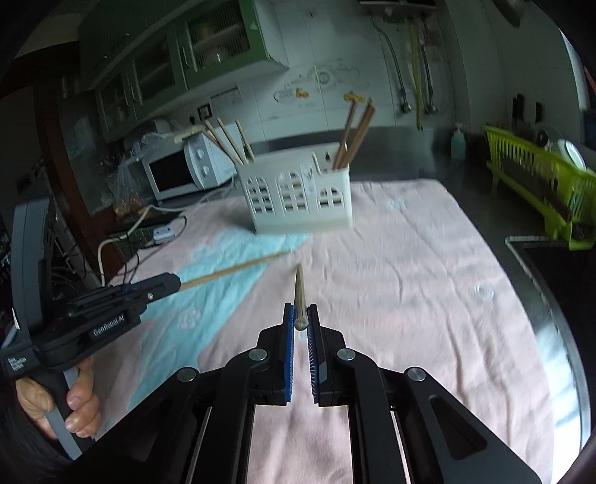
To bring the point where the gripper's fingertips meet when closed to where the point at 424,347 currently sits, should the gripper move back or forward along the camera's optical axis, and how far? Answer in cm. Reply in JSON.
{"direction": "forward", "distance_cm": 6.2}

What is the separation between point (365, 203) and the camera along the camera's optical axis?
1.558ft

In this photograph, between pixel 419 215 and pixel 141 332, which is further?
pixel 419 215

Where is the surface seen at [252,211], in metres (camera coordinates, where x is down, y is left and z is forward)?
(-0.079, 0.084, 0.426)

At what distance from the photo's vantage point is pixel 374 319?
0.236m

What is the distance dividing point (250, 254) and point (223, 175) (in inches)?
26.40

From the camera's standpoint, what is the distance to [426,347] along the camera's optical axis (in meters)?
0.190

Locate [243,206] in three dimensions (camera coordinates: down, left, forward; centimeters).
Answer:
(-12.8, 14.7, 60.7)

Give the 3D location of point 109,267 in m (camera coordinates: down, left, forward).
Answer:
(0.082, 1.131, 1.039)

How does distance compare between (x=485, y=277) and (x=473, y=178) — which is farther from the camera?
(x=473, y=178)

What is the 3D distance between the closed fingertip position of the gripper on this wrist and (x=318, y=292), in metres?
0.164

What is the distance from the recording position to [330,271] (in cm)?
31.8

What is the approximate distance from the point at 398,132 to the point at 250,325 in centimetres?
106.6

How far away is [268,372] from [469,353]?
21.4 cm

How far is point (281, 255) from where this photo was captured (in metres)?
0.375

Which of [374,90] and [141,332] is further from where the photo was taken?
[374,90]

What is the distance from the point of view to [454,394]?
13.8 centimetres

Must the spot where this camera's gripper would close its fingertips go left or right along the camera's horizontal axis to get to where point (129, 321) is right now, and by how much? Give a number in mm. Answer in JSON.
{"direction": "left", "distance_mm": 108}

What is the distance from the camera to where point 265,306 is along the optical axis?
290mm

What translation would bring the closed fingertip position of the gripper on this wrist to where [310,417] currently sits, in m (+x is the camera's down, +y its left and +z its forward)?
(0.107, -0.011, 0.033)

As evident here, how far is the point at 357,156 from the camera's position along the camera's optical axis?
0.943 metres

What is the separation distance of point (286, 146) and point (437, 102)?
803 mm

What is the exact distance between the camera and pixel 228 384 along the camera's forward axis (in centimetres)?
6.2

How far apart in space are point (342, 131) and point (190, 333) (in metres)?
1.052

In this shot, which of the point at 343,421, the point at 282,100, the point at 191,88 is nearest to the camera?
the point at 343,421

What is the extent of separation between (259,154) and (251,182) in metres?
0.858

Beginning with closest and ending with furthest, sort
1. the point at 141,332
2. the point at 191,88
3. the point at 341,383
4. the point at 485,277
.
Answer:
the point at 341,383 < the point at 485,277 < the point at 141,332 < the point at 191,88
